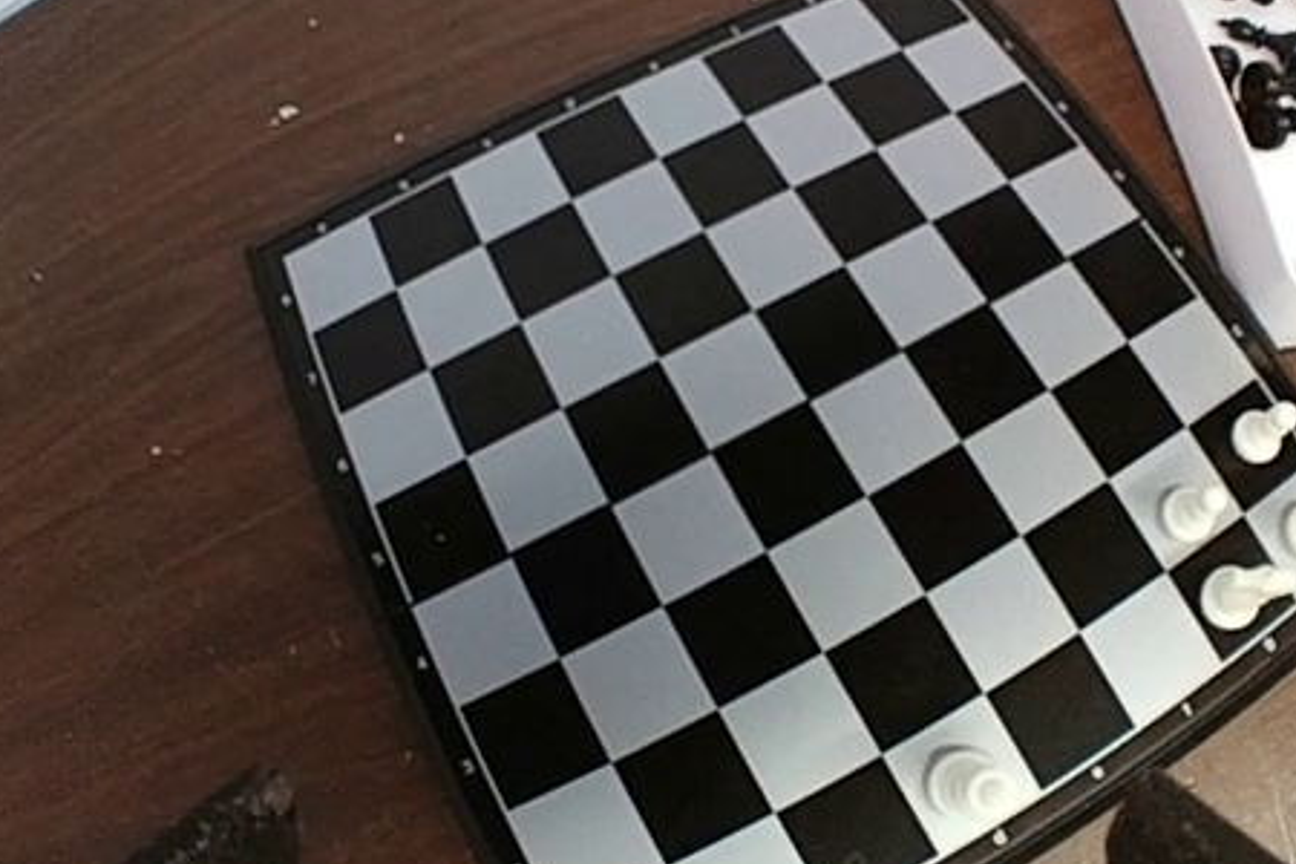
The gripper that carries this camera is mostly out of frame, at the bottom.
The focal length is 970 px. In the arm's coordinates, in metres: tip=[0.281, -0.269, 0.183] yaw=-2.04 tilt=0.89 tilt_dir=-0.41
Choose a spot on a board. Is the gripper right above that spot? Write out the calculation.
Board: at (758, 396)
Going straight down, the gripper lands at: (748, 809)
Gap right in the picture ≈ 0.003 m
Gap up in the picture ≈ 0.115 m
Picture right, in the arm's axes = (cos(yaw), sin(yaw)) = (cos(-2.04), sin(-2.04)) = (-0.452, -0.892)
Picture up, in the arm's axes = (-sin(yaw), cos(yaw)) = (0.892, -0.452)
Move = gap right × picture right + gap up × picture up = 0.003 × (-0.452, -0.892) + 0.115 × (0.892, -0.452) = (0.101, -0.055) m
Target = tip + move = (0.281, -0.269) + (0.101, -0.055) = (0.382, -0.324) m
Distance to move = √(0.101² + (-0.055)²) = 0.115 m
Lined up (within 0.02 m)? 0.115 ≥ 0.02, so no
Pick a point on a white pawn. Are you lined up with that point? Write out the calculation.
White pawn: at (1236, 594)
Going straight down, the gripper lands at: (748, 809)
Gap right in the picture ≈ 0.137 m
Gap up in the picture ≈ 0.048 m
Picture right, in the arm's axes = (cos(yaw), sin(yaw)) = (cos(-2.04), sin(-2.04)) = (-0.452, -0.892)
Picture up, in the arm's axes = (-sin(yaw), cos(yaw)) = (0.892, -0.452)
Move = gap right × picture right + gap up × picture up = 0.137 × (-0.452, -0.892) + 0.048 × (0.892, -0.452) = (-0.019, -0.144) m
Target = tip + move = (0.281, -0.269) + (-0.019, -0.144) = (0.262, -0.413) m
Distance to move = √((-0.019)² + (-0.144)²) = 0.145 m
Lined up (within 0.02 m)? 0.145 ≥ 0.02, so no
